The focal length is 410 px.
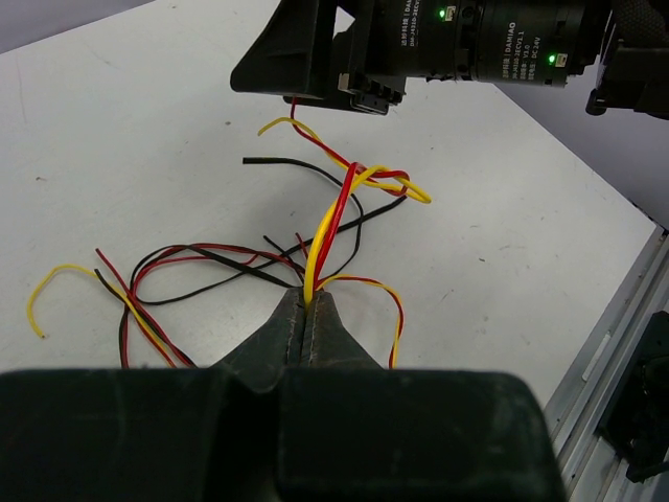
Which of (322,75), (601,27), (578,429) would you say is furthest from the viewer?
(578,429)

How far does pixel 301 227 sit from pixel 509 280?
0.258 meters

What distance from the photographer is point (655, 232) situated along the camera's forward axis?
0.591 metres

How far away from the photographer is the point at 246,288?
41.6 cm

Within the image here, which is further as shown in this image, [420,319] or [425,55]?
[420,319]

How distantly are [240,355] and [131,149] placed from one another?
43.5cm

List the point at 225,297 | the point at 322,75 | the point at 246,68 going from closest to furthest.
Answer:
1. the point at 322,75
2. the point at 246,68
3. the point at 225,297

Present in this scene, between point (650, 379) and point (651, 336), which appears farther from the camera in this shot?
point (651, 336)

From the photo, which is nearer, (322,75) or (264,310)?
(322,75)

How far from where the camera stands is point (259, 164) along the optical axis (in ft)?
1.573

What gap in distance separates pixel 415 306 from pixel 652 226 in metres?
0.416

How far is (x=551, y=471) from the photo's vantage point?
0.031m

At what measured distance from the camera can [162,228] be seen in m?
0.421

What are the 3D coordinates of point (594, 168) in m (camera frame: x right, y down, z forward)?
(0.429, -0.138, 0.650)

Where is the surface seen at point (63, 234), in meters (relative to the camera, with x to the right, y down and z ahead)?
(-0.256, -0.020, 0.396)

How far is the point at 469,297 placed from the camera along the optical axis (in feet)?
1.546

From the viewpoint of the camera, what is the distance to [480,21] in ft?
0.688

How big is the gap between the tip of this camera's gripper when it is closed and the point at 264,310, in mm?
271

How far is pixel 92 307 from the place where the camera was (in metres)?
0.375

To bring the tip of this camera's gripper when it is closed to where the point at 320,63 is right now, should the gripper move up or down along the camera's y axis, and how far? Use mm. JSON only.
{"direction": "up", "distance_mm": 131}

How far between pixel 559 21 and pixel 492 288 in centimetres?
33.8

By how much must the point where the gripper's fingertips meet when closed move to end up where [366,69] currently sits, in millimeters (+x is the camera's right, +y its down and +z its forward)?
(29, -126, 91)

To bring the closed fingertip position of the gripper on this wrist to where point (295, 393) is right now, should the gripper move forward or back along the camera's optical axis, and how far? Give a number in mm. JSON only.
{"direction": "back", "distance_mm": 113}

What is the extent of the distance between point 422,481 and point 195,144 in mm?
490

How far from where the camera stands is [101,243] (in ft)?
1.316

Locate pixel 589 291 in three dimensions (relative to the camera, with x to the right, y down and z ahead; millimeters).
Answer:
(333, 46, 515)

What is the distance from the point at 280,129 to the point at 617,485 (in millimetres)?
540
